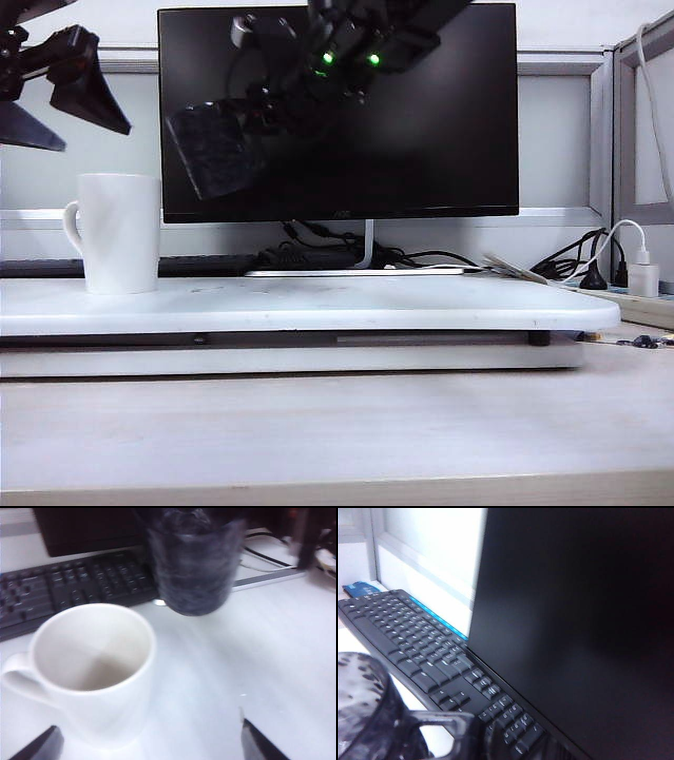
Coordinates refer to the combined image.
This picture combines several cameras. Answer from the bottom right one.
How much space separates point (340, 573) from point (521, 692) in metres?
0.545

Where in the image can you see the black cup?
[364,713]

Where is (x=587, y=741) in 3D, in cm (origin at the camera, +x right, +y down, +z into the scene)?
(6.8, 9.4, 20.8)

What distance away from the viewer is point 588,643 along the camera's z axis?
0.178 m

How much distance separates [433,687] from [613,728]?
227 mm

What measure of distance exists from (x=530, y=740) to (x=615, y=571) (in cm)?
21.8

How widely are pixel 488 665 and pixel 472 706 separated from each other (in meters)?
0.070

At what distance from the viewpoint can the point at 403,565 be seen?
0.528m

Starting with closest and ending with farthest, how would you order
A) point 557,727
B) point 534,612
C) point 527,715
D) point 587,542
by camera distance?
point 587,542
point 534,612
point 557,727
point 527,715

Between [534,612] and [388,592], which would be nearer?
[534,612]

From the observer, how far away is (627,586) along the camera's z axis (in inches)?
5.80

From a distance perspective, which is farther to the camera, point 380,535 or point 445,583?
point 380,535

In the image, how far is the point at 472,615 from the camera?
26.7 centimetres

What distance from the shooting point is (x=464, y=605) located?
0.431 metres

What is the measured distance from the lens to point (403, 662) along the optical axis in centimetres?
35.0

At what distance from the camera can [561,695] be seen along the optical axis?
0.698 feet

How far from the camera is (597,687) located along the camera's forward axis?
184 mm

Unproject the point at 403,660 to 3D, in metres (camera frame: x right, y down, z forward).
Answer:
(-0.158, 0.041, 0.356)
